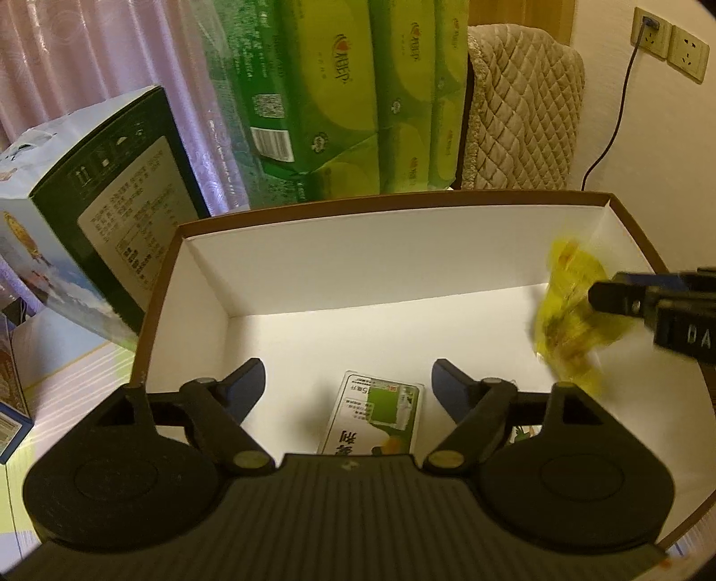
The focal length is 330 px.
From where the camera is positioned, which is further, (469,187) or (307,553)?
(469,187)

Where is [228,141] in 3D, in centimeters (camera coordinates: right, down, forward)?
(-9.0, -10.6, 22.1)

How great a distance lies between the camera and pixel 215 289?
0.838 feet

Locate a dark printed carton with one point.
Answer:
(112, 197)

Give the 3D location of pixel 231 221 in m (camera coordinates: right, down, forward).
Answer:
(-0.077, -0.041, 0.206)

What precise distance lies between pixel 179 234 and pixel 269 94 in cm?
10.9

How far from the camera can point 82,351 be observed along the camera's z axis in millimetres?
272

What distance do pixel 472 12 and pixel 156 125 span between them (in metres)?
0.44

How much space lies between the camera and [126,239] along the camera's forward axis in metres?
0.18

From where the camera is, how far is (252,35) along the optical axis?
13.8 cm

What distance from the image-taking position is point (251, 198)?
25.9 centimetres

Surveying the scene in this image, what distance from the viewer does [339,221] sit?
0.21 meters

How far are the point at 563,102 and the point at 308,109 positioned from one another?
58.0 cm

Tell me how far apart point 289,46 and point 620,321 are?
9.69 inches

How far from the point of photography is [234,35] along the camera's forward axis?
0.467 feet

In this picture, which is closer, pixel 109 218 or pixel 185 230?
pixel 109 218

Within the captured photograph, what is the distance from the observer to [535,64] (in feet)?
1.28
